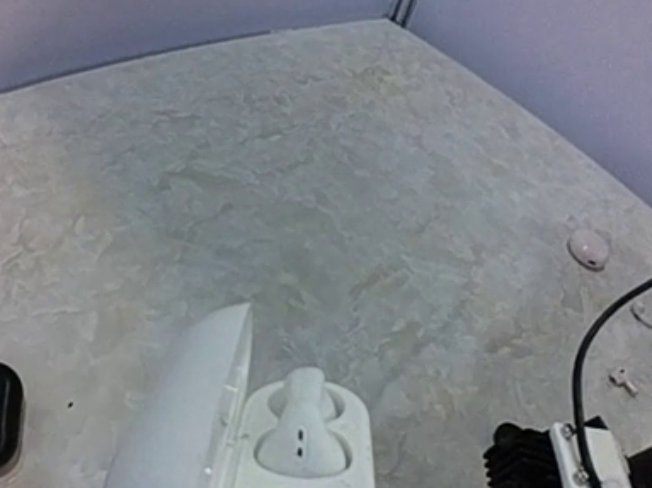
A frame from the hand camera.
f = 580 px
Give me the depth of the spot at pixel <91, 361>. -> 13.4 inches
please estimate depth for the desk at <257, 170> -> 20.7 inches
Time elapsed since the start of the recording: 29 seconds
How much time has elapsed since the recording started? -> The elapsed time is 29 seconds.
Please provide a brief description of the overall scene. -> The photograph shows a pale, marble-patterned tabletop bordered by lilac-coloured panels. An open white earbud case stands in the foreground, while a few small objects lie towards the right. Black and white mechanical parts with a black cable are visible at the lower right, and a dark object is partly visible at the left edge.
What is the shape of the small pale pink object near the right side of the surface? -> Rounded, like an egg
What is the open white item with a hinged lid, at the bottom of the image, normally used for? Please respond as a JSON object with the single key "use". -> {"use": "storing and charging wireless earbuds"}
Between the desk at <257, 170> and the spot at pixel <302, 449>, what's the distance? -> 17.7 inches
